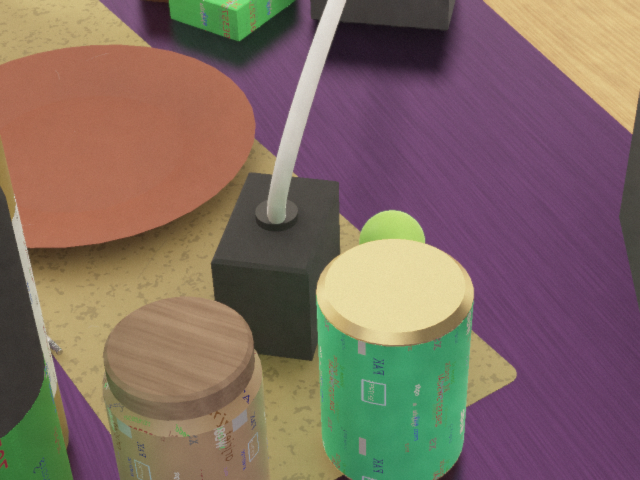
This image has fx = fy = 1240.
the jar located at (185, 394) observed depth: 512 millimeters
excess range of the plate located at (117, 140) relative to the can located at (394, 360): 302 millimeters
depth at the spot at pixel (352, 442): 610 millimeters
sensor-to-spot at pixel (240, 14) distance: 962 millimeters
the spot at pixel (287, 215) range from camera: 684 millimeters
